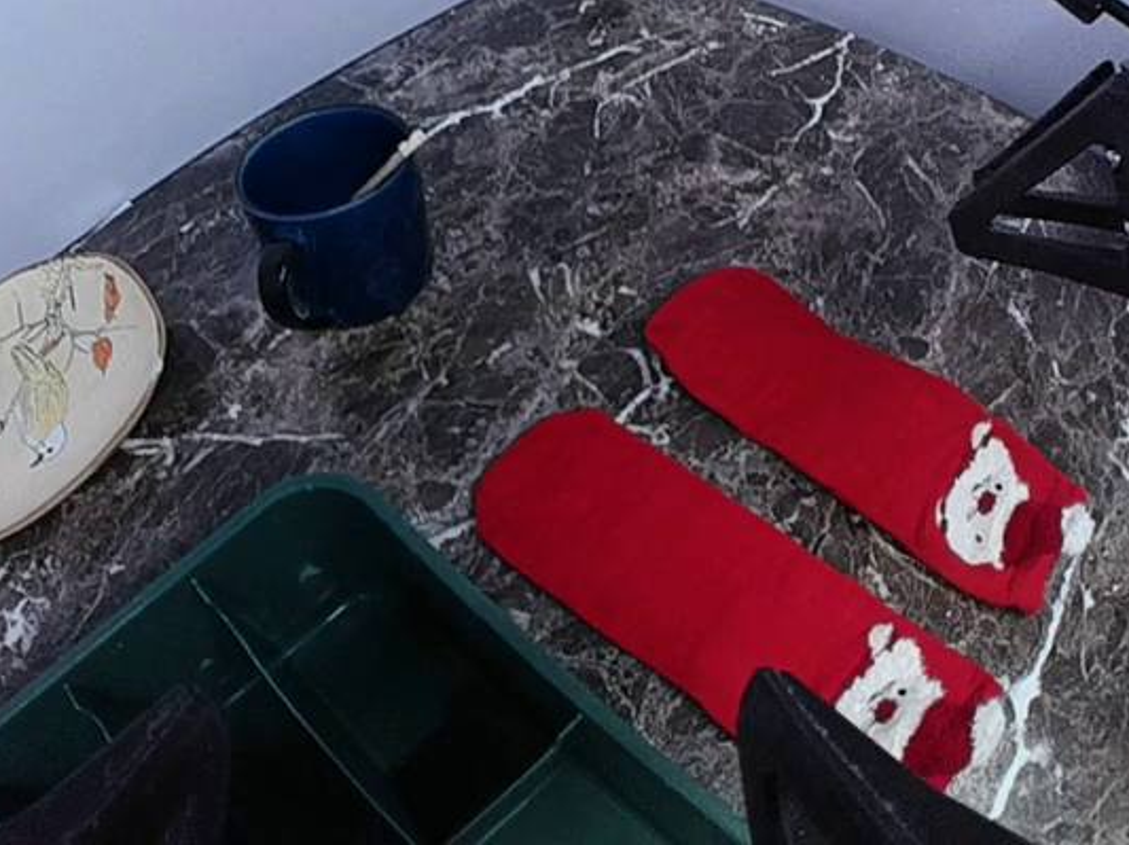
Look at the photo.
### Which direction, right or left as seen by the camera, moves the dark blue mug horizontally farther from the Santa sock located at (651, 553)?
left

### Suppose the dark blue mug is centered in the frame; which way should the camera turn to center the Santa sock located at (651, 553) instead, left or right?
right

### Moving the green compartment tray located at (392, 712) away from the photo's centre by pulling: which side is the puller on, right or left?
left

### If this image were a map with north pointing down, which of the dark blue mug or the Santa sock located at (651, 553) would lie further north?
the Santa sock

